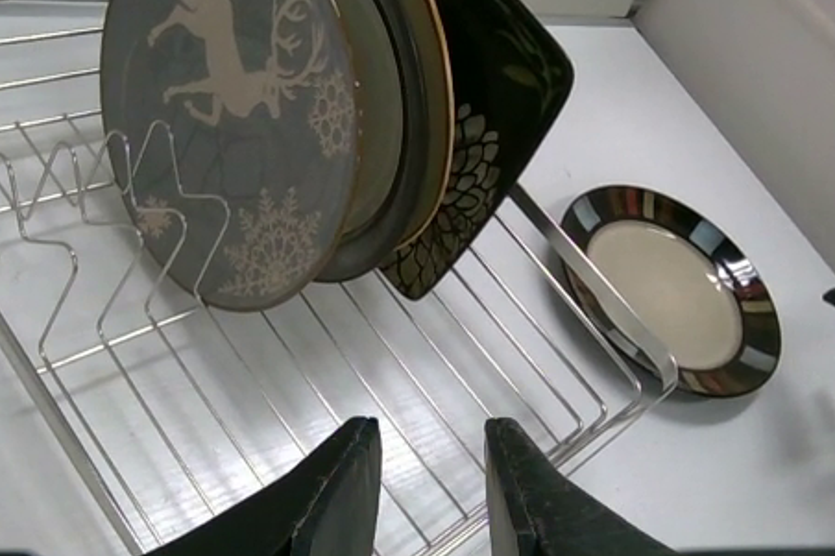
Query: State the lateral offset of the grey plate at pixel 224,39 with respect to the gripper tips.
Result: Left by 11.1 cm.
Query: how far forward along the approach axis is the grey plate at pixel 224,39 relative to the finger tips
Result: 26.9 cm.
